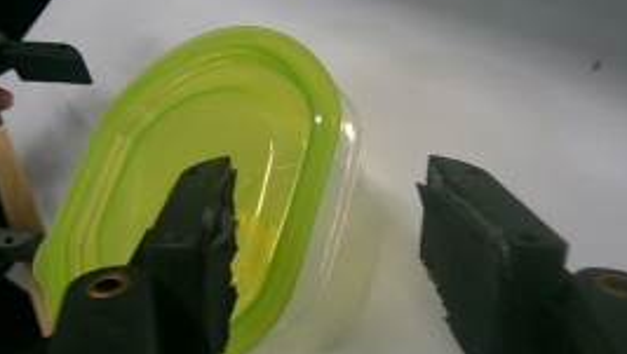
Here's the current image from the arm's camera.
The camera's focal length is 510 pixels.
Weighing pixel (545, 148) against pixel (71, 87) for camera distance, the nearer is pixel (545, 148).
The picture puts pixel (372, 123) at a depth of 7.5 inches.
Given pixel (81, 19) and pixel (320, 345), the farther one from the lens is pixel (81, 19).
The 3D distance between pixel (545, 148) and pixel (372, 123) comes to 2.4 inches.
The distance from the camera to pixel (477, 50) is 7.0 inches.
